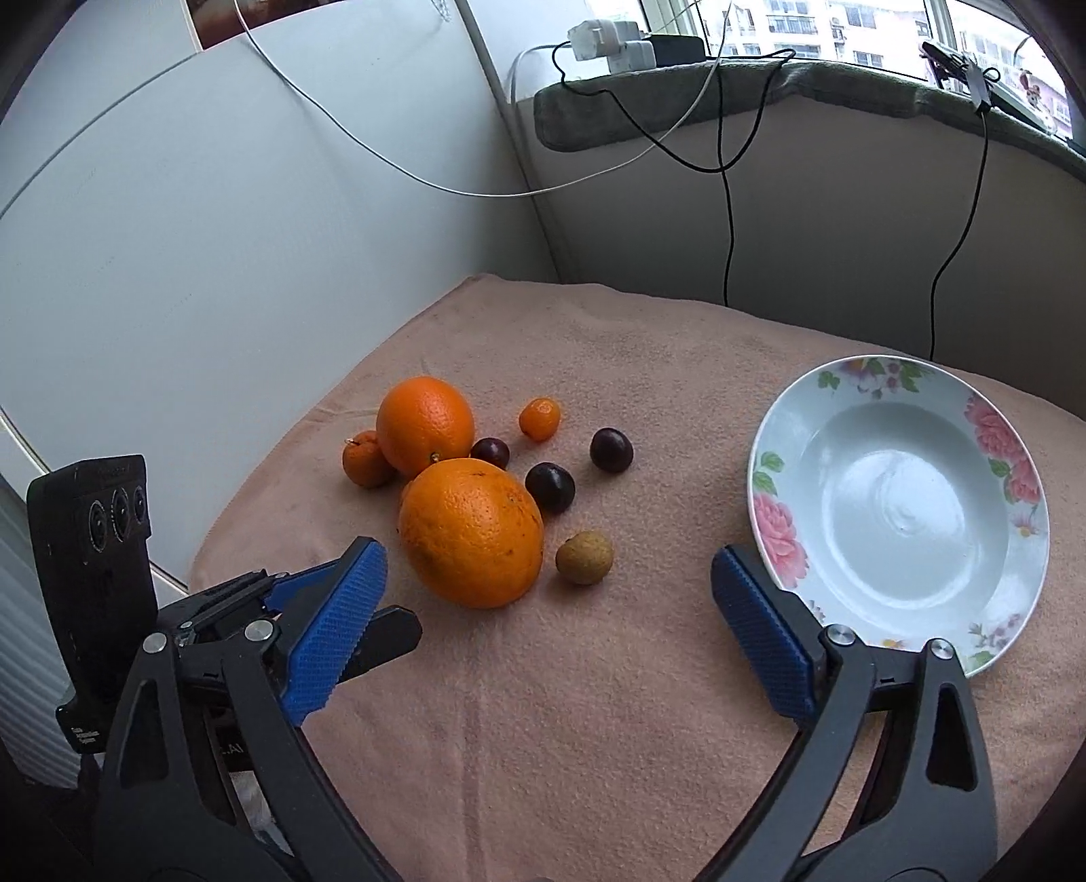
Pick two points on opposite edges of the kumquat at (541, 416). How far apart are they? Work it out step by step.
Real size ≈ 2.9 cm
Opposite edges: (528, 437), (553, 399)
Apparent size = √((553 − 528)² + (437 − 399)²) = 45 px
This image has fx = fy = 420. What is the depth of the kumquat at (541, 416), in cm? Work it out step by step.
Distance from the camera = focal length × real size / apparent size = 420 × 2.9 / 45 = 27.1 cm
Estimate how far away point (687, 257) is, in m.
0.427
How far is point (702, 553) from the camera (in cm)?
18.4
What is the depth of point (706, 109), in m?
0.286
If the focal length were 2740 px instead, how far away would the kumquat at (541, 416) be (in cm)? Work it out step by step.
Distance from the camera = focal length × real size / apparent size = 2740 × 2.9 / 45 = 176.6 cm
